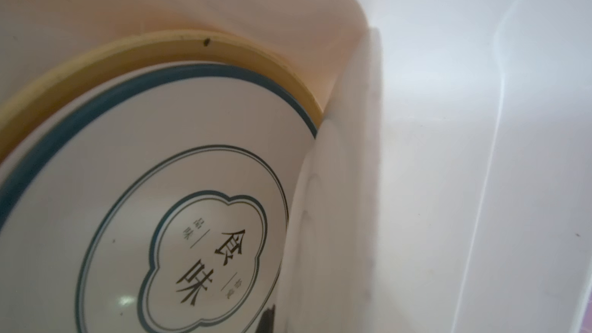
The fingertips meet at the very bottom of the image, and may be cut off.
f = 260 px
**Project the fingertip-to-yellow plate at <163, 50> vector onto the approach axis: how long is it? Use centimeters. Just the number.**
3.1

**Teleop question: on the wrist feed, do I drive up or down to aim at the yellow plate at <163, 50>?**
up

**Please report the left/right offset of the yellow plate at <163, 50> from the gripper. Use centimeters. Just the number. Positive means right.**
-4.0

